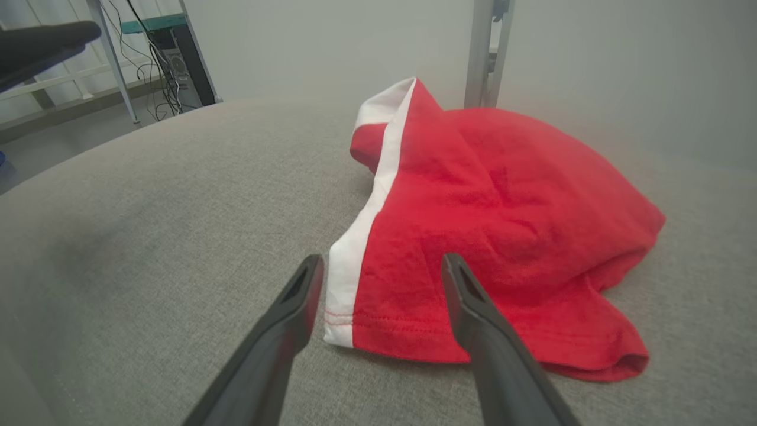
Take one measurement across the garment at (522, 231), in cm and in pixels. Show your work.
True span ≈ 15.5 cm
Edge pixels: (360, 212), (651, 247)
Span in the image = √((651 - 360)² + (247 - 212)²) = 293 px
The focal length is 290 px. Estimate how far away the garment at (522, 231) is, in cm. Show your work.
Depth = focal length × true span / span in the image = 290 × 15.5 / 293 = 15.3 cm
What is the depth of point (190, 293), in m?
0.180
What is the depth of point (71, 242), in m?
0.238
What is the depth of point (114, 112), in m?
1.699
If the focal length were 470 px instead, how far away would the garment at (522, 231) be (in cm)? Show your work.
Depth = focal length × true span / span in the image = 470 × 15.5 / 293 = 24.9 cm
